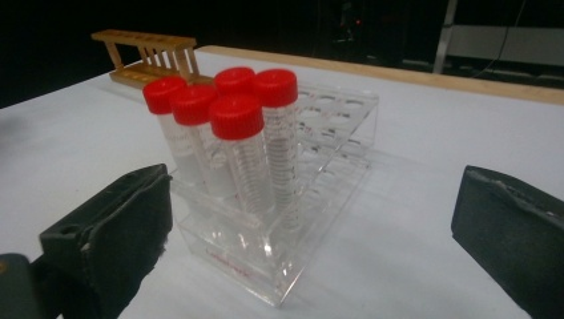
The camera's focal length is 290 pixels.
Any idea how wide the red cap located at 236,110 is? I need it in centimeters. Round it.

2 centimeters

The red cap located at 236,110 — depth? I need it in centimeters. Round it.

11 centimeters

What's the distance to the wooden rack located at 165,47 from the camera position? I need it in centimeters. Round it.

39 centimeters

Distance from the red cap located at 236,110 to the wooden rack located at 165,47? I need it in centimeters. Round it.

33 centimeters

